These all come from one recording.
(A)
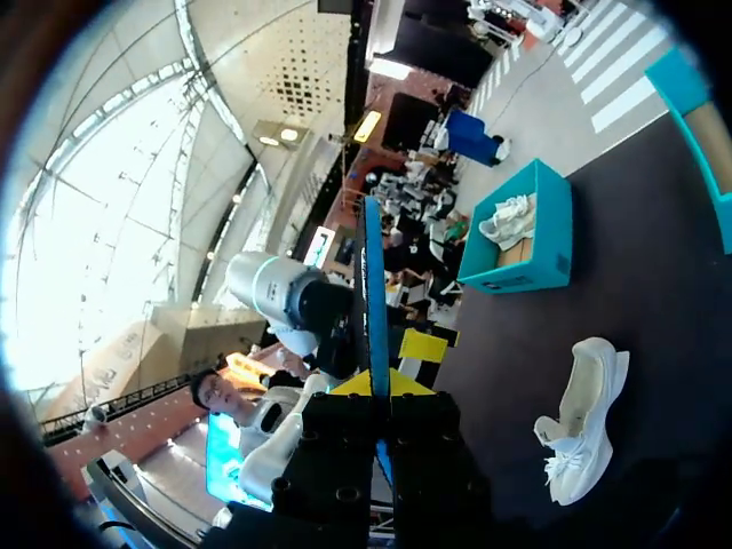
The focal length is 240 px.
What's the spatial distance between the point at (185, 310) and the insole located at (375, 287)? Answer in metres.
6.15 m
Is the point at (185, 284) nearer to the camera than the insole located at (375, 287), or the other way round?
the insole located at (375, 287)
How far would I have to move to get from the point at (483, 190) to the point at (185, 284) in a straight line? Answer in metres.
6.13 m
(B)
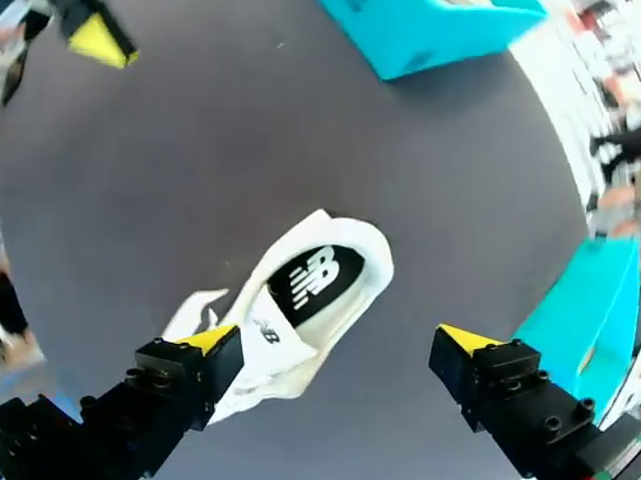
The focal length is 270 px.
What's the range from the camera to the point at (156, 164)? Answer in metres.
0.25 m
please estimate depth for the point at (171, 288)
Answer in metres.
0.25 m
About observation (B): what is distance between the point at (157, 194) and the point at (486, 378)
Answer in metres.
0.31 m
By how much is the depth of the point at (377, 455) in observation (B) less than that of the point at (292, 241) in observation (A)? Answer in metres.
6.89 m
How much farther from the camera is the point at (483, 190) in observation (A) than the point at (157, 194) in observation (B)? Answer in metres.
2.78 m
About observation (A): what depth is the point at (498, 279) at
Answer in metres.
0.60 m
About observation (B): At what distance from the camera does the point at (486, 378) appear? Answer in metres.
0.06 m
